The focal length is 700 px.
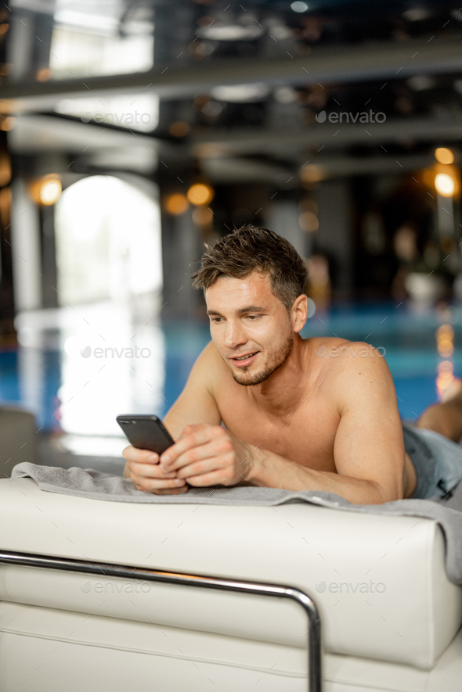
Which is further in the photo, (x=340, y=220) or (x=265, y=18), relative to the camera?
(x=340, y=220)

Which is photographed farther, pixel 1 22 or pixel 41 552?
pixel 1 22

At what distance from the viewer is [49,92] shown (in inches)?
301

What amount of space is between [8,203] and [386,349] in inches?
251

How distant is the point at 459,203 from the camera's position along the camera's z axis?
20.3 metres

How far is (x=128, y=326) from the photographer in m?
12.3

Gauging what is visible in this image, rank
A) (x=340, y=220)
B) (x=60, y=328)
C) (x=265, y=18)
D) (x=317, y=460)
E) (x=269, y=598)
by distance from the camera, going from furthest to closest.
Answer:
(x=340, y=220) → (x=60, y=328) → (x=265, y=18) → (x=317, y=460) → (x=269, y=598)

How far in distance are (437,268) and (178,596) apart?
16233 mm

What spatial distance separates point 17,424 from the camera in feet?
8.89

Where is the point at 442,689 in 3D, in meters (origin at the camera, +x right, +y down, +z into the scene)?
(0.35, 0.57, 1.16)

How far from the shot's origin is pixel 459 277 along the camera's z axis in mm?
17656

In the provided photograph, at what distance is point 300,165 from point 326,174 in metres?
1.23

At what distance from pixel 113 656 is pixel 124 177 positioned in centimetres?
1591

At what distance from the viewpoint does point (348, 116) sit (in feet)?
41.3

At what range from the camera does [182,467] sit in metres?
1.39

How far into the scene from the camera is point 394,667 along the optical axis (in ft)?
3.91

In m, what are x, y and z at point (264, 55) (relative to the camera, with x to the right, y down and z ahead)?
(0.33, -2.91, 6.99)

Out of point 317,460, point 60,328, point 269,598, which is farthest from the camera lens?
point 60,328

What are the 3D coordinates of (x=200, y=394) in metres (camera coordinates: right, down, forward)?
(-0.09, 0.14, 2.00)

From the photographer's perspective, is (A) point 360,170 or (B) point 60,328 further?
(A) point 360,170

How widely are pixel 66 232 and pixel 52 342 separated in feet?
16.0

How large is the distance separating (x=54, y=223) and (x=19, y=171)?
1328 millimetres

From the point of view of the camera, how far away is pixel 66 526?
1.37 meters
